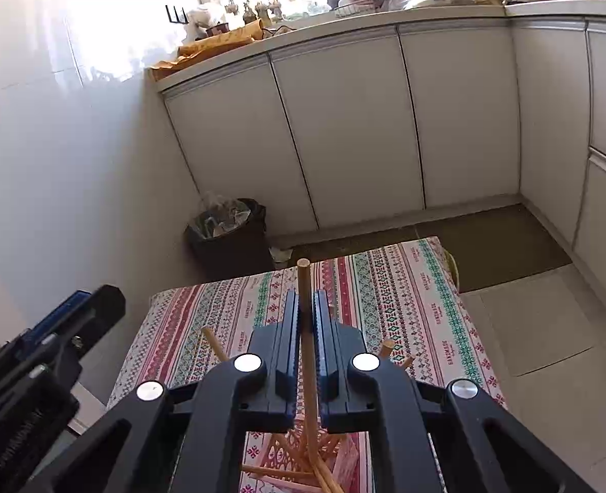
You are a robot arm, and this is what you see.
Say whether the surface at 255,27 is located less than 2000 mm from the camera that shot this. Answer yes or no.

yes

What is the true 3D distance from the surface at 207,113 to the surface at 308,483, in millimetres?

1026 mm

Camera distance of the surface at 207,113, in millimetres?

948 mm

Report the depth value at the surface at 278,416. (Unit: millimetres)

65 mm

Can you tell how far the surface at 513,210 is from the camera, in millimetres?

1039 mm

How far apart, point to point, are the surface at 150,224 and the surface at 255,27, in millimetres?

774 mm

